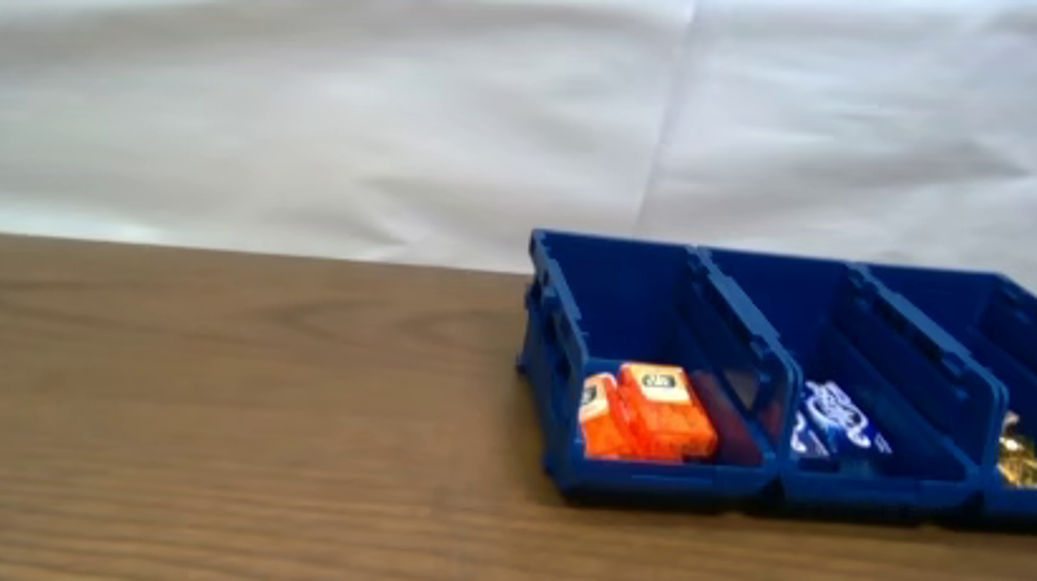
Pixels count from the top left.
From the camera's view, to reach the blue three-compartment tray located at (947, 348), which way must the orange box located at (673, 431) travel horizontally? right
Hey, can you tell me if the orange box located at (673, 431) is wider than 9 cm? No.
